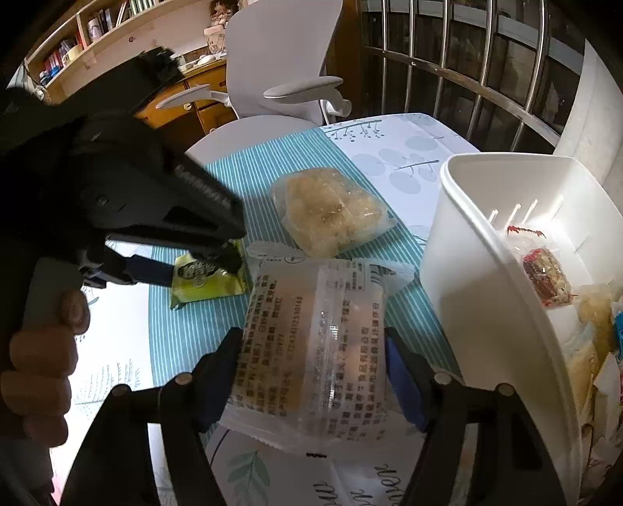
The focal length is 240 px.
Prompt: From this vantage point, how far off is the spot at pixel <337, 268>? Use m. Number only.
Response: 0.127

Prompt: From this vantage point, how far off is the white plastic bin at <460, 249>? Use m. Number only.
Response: 0.095

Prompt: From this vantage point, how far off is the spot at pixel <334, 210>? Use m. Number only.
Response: 0.156

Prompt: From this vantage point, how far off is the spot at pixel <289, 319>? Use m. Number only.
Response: 0.110

